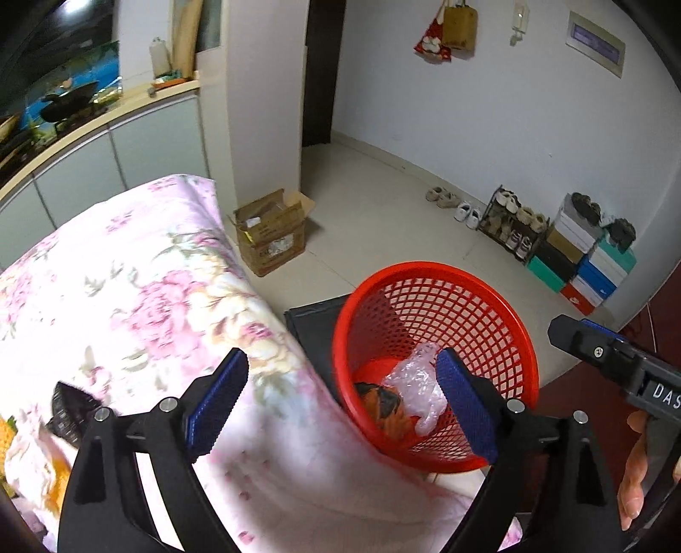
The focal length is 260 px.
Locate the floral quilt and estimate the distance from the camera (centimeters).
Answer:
(141, 298), 17.9 centimeters

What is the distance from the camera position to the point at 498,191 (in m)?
1.297

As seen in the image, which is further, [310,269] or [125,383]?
[310,269]

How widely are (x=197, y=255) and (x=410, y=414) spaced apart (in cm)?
30.0

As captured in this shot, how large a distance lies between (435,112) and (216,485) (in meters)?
1.987

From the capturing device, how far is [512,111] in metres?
1.065

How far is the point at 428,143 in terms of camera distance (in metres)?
1.627

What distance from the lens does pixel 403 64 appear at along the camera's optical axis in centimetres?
132.6

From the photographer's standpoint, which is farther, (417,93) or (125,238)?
(417,93)

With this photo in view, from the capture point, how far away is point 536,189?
1230 millimetres

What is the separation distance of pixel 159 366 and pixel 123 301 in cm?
8.1

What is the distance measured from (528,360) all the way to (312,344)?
0.963 ft

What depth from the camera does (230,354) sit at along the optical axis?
10.1 centimetres

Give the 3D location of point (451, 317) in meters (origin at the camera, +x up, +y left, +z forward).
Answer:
(-0.042, -0.136, 0.297)

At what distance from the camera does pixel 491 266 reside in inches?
50.54

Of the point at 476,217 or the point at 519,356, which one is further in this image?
the point at 476,217

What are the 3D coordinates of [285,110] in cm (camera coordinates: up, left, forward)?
(63.9, 20.0, 80.9)

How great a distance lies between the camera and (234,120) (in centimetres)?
69.9
